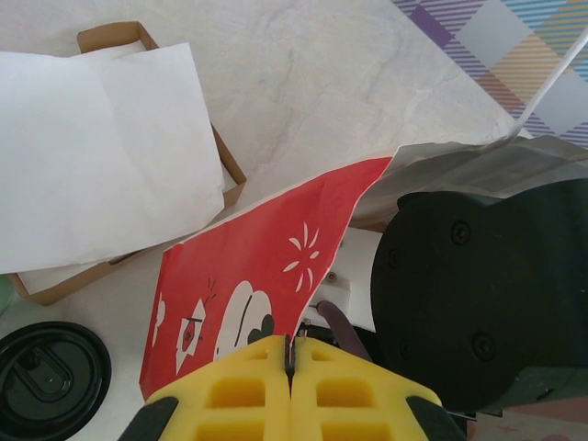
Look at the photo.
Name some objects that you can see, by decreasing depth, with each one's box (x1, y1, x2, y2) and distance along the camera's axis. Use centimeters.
- plaid cloth: [393, 0, 588, 147]; 60.8 cm
- brown cardboard box: [9, 21, 246, 305]; 36.3 cm
- white paper sheet: [0, 44, 223, 273]; 32.5 cm
- black plastic cup lid: [0, 322, 111, 441]; 28.7 cm

